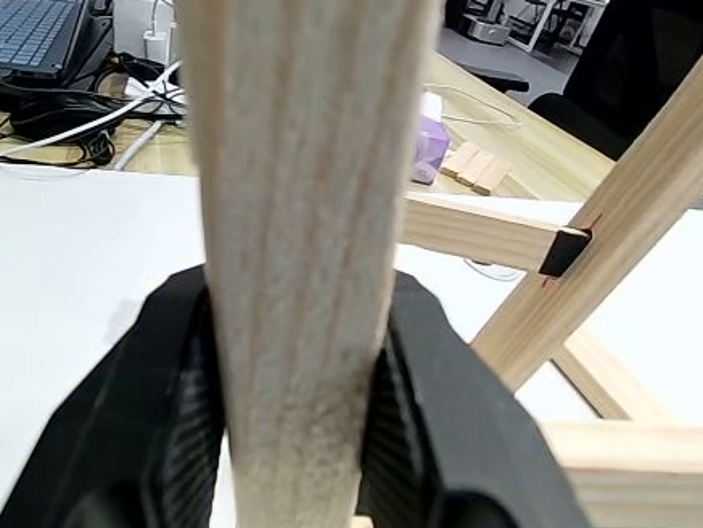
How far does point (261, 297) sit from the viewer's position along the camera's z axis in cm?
6.0

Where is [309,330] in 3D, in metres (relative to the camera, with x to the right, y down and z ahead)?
(-0.006, 0.009, 0.063)

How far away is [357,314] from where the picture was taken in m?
0.06

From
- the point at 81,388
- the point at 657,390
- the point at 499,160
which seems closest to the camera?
the point at 81,388

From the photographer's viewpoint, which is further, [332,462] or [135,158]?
[135,158]

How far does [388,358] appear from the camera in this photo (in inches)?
2.57

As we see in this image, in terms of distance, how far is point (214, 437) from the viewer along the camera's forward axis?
0.233 ft

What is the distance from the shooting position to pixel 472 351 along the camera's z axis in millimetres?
68

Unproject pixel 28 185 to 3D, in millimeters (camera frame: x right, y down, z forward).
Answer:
(-286, -69, 400)

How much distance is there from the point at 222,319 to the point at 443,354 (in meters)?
0.03

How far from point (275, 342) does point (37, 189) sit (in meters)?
0.44

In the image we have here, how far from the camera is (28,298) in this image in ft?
1.00

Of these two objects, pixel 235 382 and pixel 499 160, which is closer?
pixel 235 382

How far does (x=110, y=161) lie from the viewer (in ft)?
1.56

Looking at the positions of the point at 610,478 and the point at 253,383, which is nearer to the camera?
the point at 253,383

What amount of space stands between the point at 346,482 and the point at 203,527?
0.02 metres

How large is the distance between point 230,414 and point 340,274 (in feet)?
0.10

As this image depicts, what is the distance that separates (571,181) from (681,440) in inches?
29.07

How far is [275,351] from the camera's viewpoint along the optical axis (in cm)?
6.4

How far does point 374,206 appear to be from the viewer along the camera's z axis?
58 millimetres

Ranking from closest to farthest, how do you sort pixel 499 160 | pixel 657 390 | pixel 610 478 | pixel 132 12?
pixel 610 478, pixel 657 390, pixel 132 12, pixel 499 160

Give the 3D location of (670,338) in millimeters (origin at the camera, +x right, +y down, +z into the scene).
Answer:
(287, 68, 483)

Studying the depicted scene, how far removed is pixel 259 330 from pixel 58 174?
45.6 centimetres
